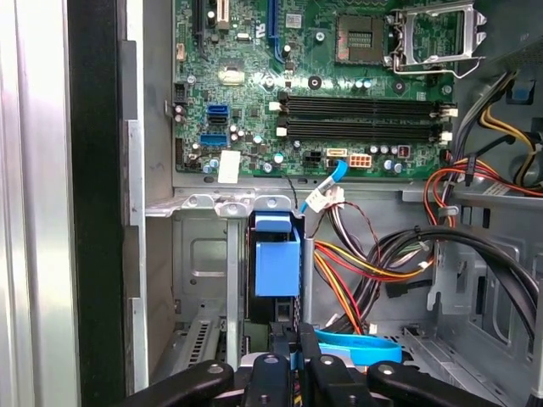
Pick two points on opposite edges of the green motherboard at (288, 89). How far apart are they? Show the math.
True span ≈ 24.1 cm
Opposite edges: (174, 89), (452, 89)
Span in the image = 452 - 174 = 278 px
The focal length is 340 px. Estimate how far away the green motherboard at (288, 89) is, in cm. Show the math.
Depth = focal length · true span / span in the image = 340 · 24.1 / 278 = 29.5 cm
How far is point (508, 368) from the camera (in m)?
0.230
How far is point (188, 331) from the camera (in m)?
0.286
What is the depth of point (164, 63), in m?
0.257
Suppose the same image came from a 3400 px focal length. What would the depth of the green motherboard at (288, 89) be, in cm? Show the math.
Depth = focal length · true span / span in the image = 3400 · 24.1 / 278 = 294.7 cm
